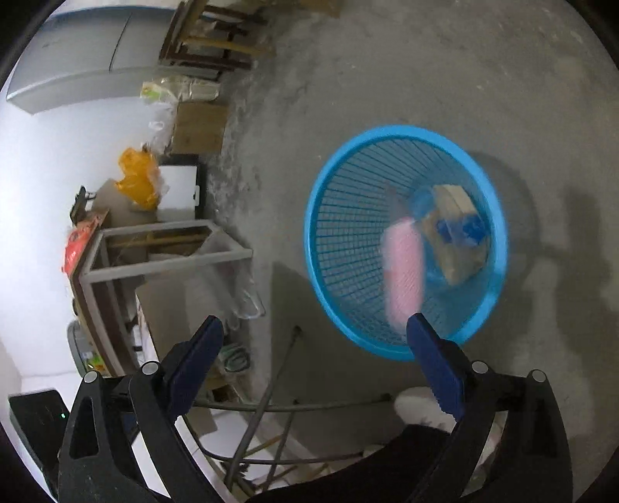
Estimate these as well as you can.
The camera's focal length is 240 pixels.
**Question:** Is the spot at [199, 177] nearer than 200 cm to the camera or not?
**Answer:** Yes

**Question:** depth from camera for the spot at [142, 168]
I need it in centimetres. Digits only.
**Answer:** 116.9

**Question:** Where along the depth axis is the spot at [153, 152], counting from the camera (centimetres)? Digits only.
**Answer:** 121.9

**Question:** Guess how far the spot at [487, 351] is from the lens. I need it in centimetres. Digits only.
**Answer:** 31.6

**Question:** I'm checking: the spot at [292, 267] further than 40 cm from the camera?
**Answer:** Yes

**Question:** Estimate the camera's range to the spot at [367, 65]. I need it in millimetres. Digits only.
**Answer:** 402

